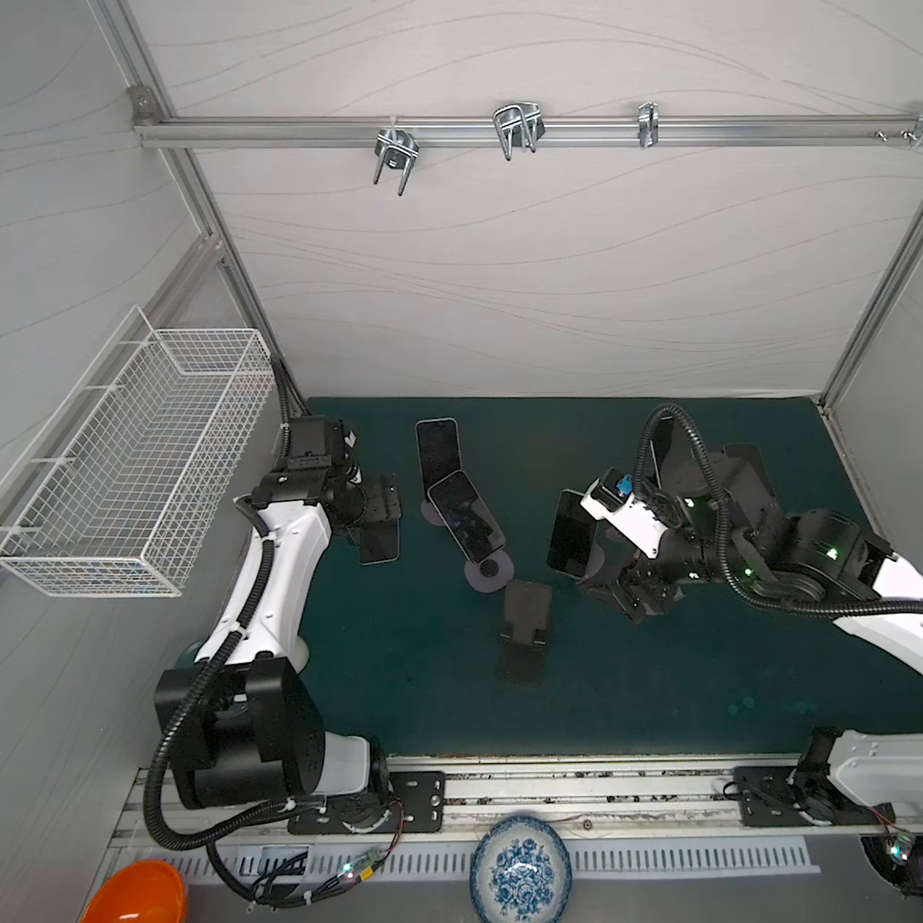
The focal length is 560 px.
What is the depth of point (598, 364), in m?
1.199
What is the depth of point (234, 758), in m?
0.423
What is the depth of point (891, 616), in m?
0.428
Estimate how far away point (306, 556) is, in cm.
53.6
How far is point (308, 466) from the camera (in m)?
0.645
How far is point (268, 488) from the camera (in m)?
0.579
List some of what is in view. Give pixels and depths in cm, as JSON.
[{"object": "black stand", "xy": [524, 666], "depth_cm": 87.1}, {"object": "aluminium base rail", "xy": [848, 794], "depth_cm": 62.9}, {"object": "white phone", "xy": [679, 477], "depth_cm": 51.3}, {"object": "purple round stand", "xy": [494, 573], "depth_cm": 97.5}, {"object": "white wire basket", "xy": [116, 493], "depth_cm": 69.2}]
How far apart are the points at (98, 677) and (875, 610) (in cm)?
87.4
